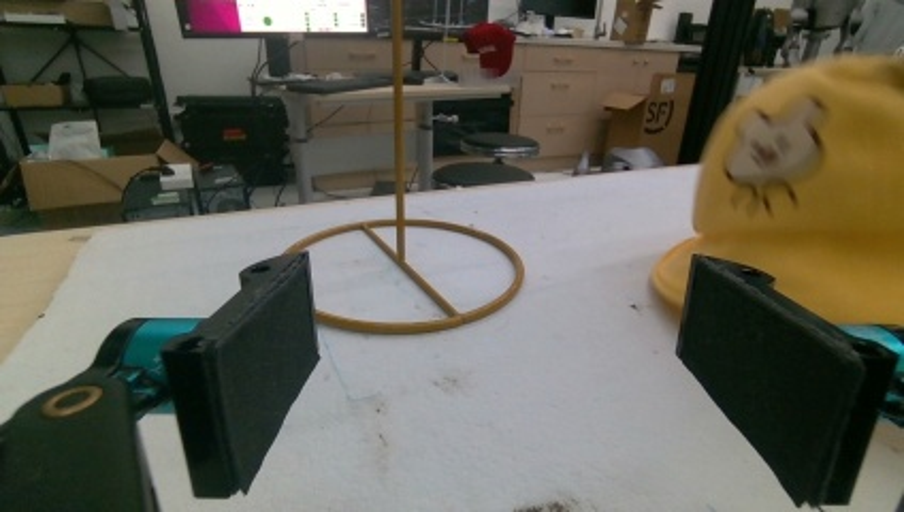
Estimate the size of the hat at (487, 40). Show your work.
True size ≈ 18.8 cm
Edges: (474, 27), (510, 63)
Size in the image = √((510 - 474)² + (63 - 27)²) = 51 px
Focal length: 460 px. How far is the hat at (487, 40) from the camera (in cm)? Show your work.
Distance = focal length × true size / size in the image = 460 × 18.8 / 51 = 169.6 cm
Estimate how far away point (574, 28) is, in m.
3.137
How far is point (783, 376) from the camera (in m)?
0.070
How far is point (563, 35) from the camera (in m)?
3.065
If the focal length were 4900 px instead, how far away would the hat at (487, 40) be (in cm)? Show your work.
Distance = focal length × true size / size in the image = 4900 × 18.8 / 51 = 1806.3 cm
